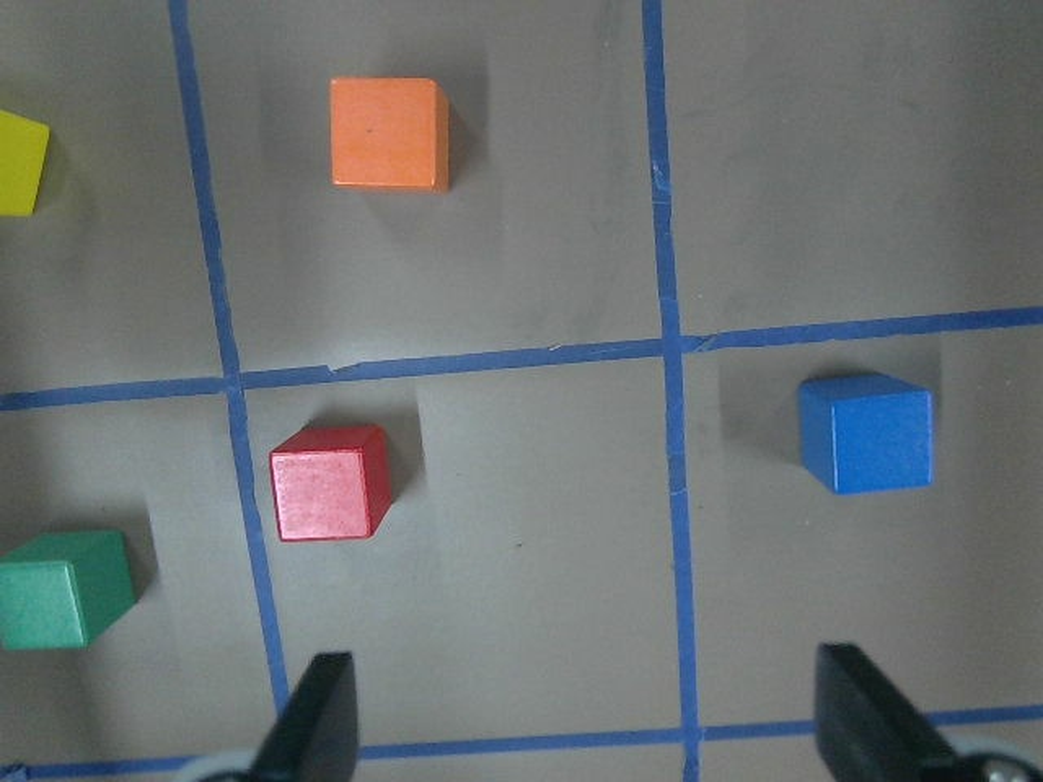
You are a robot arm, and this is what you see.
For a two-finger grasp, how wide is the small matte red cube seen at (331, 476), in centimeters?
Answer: Around 6.1 cm.
